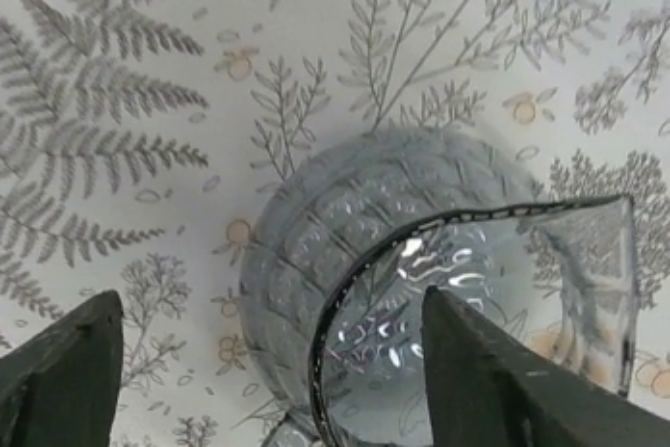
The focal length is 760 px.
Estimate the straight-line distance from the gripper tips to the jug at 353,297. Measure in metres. About 0.030m.
